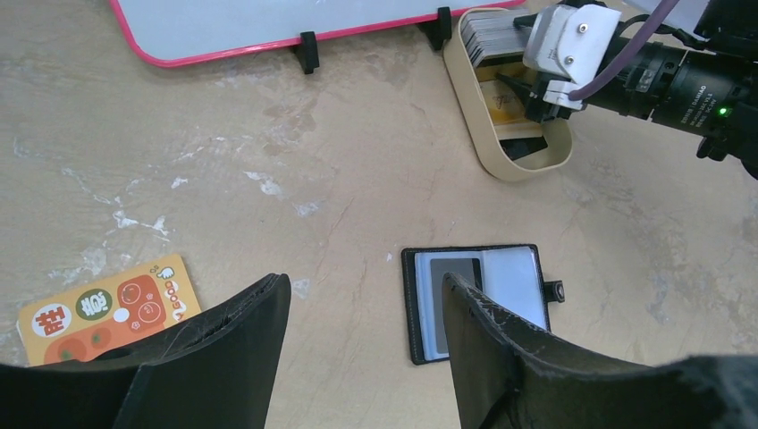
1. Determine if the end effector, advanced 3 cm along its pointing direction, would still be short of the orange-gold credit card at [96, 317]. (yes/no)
Yes
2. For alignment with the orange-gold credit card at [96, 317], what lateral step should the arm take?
Left: 7.7 in
